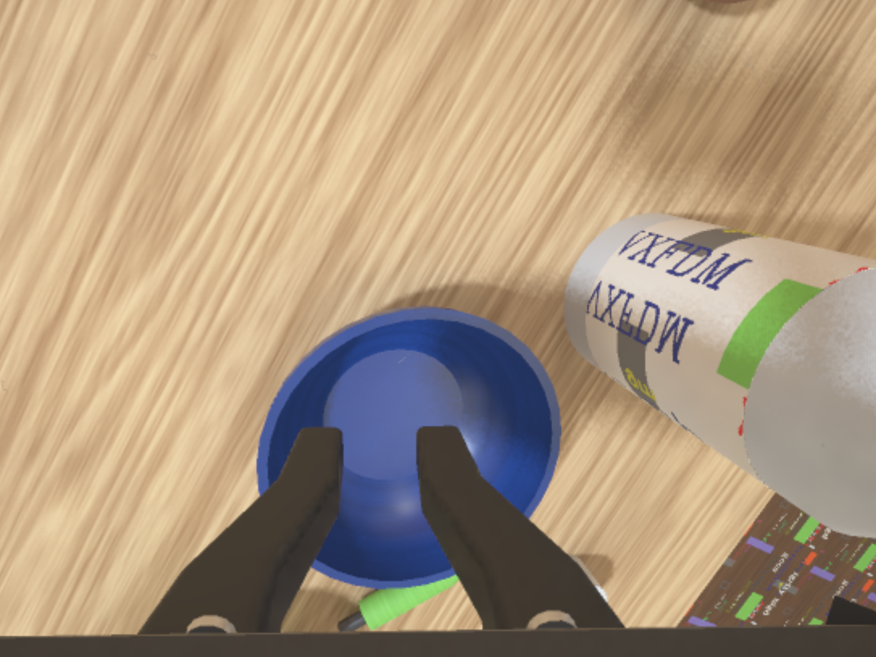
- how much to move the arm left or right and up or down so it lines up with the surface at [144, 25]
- Left by 0.061 m, up by 0.085 m
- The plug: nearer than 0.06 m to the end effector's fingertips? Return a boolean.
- False
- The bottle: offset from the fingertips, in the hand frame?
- Right by 0.082 m, up by 0.014 m, forward by 0.013 m
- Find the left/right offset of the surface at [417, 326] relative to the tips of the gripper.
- Right by 0.012 m
